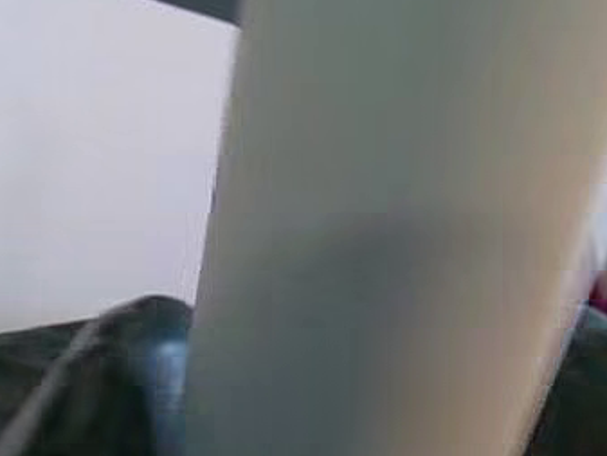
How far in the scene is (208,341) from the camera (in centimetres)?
6.3

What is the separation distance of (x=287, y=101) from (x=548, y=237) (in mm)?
23

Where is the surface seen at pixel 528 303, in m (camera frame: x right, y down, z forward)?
(0.018, 0.006, 0.058)

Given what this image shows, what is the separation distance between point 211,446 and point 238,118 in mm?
28

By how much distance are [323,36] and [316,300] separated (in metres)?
0.020

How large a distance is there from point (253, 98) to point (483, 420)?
3.2cm

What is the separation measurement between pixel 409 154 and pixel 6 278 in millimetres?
724

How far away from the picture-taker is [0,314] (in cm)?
71.5

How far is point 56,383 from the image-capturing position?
6.7 cm

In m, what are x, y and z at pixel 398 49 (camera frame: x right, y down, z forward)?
(0.007, -0.013, 0.055)

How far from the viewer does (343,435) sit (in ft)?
0.190

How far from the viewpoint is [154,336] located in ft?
0.251

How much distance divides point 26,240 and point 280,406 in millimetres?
715

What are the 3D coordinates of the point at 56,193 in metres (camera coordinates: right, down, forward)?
(-0.249, -0.033, 0.737)

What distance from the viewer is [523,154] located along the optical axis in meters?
0.056

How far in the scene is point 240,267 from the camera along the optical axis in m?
0.061

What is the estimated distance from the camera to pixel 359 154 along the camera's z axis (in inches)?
2.21

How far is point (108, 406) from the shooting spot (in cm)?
6.4
